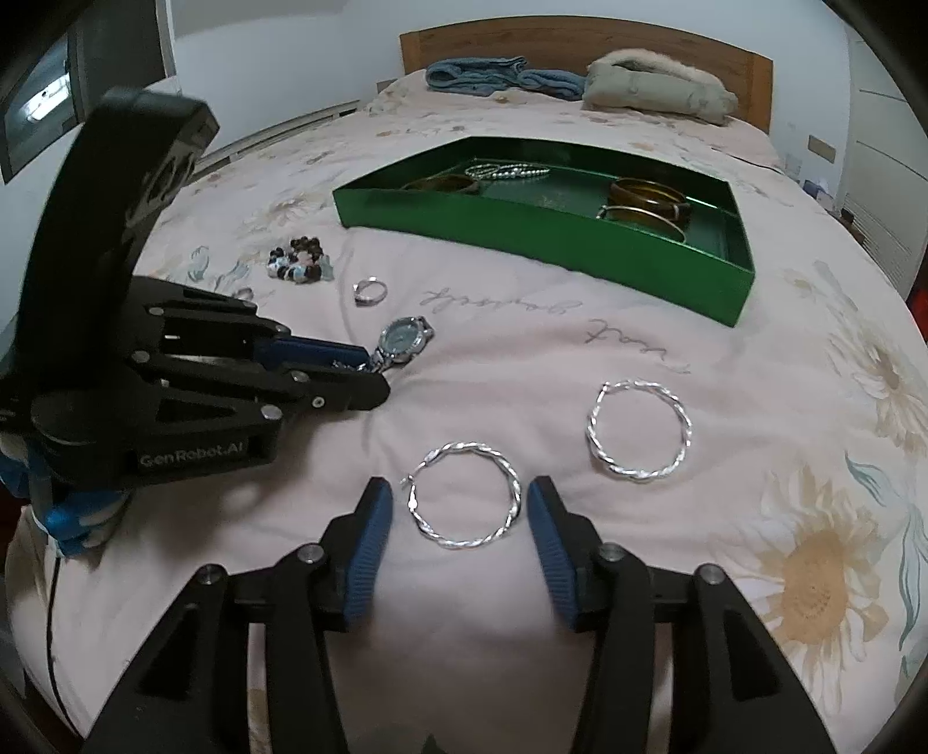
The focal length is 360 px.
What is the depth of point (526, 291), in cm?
17.0
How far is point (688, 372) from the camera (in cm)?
12.6
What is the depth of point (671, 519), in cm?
9.1
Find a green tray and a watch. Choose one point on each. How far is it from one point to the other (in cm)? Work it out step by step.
Green tray: at (536, 218), depth ≈ 17.6 cm
Watch: at (404, 339), depth ≈ 15.9 cm
Difference across the image ≈ 9.8 cm
Depth difference = 17.6 - 15.9 = 1.7 cm
Total distance = sqrt(difference across the image^2 + depth difference^2) = sqrt(9.8^2 + 1.7^2) = 9.9 cm
